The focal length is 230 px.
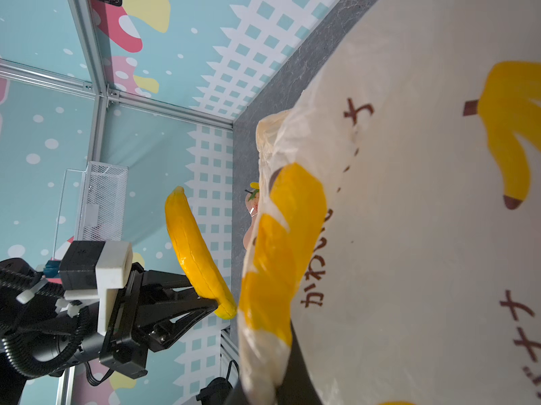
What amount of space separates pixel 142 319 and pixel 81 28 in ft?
1.895

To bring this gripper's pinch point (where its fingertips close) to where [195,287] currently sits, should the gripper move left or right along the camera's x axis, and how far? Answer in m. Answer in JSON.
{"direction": "left", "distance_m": 0.090}

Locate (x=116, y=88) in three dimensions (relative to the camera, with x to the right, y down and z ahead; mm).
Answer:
(-488, -341, 718)

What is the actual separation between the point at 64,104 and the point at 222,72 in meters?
0.475

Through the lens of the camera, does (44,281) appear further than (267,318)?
Yes

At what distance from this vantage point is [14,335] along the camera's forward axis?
0.770 feet

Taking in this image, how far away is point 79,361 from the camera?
10.70 inches

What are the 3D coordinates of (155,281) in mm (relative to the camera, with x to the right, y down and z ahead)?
(-140, 90, 284)

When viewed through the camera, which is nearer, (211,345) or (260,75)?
(260,75)

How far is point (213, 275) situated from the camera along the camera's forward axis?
0.276 metres

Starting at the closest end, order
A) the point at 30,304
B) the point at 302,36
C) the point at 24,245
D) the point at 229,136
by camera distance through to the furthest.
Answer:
the point at 30,304, the point at 302,36, the point at 24,245, the point at 229,136

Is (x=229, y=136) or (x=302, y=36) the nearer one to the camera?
(x=302, y=36)

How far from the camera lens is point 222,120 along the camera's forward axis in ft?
2.937

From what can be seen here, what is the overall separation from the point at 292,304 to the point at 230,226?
816 millimetres

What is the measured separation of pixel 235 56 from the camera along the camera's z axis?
59.1cm

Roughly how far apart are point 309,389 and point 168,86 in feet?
2.732

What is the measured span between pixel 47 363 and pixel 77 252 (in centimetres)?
12.8

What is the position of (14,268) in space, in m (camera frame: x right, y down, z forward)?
(-0.254, 0.061, 0.233)

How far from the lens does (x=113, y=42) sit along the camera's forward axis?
0.556m

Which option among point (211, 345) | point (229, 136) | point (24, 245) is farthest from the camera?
point (229, 136)

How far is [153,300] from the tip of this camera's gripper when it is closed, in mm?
235

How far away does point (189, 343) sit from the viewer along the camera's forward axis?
772 mm

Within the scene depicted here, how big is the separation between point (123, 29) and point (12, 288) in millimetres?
552

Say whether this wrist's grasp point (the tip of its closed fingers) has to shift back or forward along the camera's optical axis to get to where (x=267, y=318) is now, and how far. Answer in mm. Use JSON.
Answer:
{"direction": "back", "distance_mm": 25}

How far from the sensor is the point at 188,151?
84.1 cm

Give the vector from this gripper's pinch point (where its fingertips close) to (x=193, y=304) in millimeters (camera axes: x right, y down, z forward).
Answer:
(-92, 65, 179)

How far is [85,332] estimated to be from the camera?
257mm
